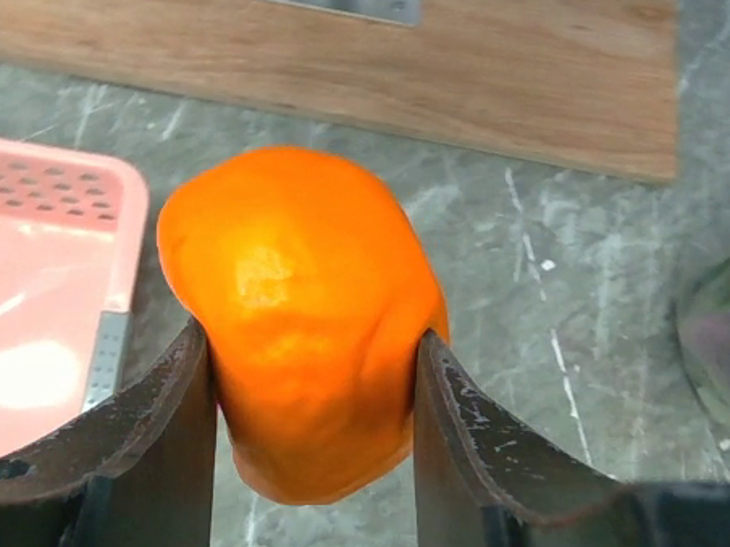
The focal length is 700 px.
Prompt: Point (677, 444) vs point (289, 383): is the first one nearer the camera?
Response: Nope

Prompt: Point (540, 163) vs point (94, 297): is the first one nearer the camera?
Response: Nope

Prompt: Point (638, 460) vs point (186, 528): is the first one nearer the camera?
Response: Nope

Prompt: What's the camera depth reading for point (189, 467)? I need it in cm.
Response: I'd estimate 9.4 centimeters.

